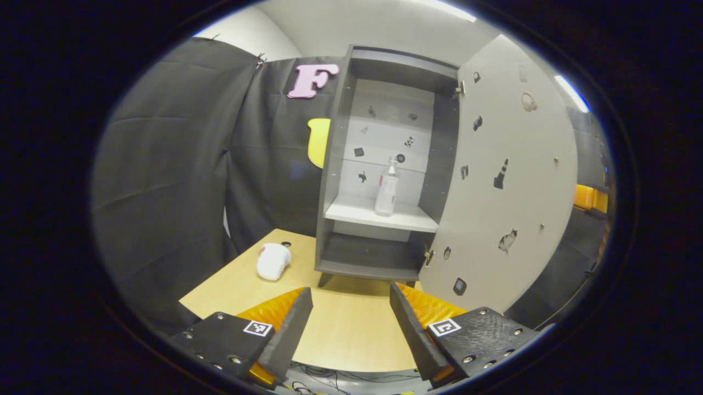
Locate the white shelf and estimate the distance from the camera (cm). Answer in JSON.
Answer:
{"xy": [357, 211], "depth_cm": 56.7}

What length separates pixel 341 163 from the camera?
0.72 metres

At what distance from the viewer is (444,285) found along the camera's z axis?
13.80 inches

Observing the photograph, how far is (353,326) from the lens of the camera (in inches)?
16.50

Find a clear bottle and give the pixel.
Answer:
(385,189)

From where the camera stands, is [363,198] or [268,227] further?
[268,227]

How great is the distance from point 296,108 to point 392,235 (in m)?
0.95

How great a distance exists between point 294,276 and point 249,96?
4.054 ft

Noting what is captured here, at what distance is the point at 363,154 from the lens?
73.1cm

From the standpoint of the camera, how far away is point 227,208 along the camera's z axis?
3.105ft

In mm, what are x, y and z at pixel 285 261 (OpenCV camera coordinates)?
(-269, 284, 644)

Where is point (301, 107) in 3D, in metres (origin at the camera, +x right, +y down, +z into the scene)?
(-0.290, -0.621, 0.858)

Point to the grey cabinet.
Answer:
(335, 165)

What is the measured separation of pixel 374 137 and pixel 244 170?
79.6 cm

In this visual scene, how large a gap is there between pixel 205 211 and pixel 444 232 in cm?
116.0

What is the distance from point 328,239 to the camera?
0.67 meters

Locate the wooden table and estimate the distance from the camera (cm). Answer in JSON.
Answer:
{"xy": [340, 329], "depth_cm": 40.0}

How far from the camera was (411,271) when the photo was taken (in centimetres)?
55.4

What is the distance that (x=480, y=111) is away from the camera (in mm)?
281

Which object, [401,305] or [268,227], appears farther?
[268,227]
